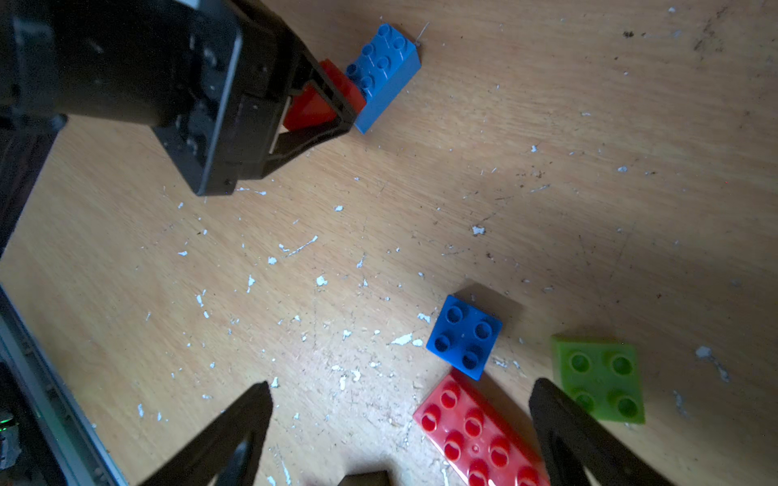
Query: Pushing the lime green square brick at column 599, row 378 in a straight line until it touches the dark blue square brick at column 463, row 335: which way does the lime green square brick at column 599, row 378 travel in the camera's view, right or left?
Result: left
Query: To extend this photo's scene beyond the lime green square brick at column 599, row 378, continuing away from the gripper, should I add canvas on the left or right edge?
Result: right
